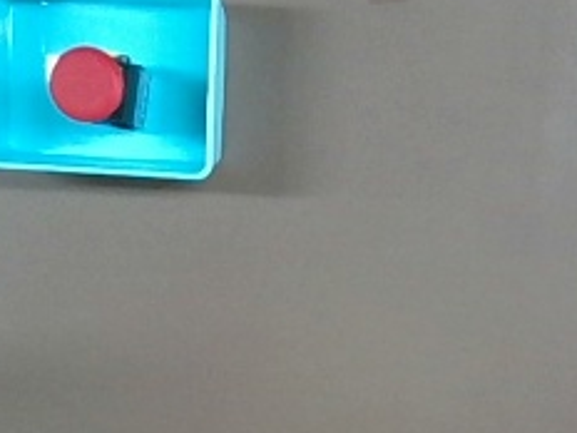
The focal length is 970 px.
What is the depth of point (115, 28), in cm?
56.7
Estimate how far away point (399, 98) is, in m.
0.574
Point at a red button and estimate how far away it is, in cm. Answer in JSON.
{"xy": [85, 75], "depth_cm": 49.7}
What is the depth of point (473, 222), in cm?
58.6
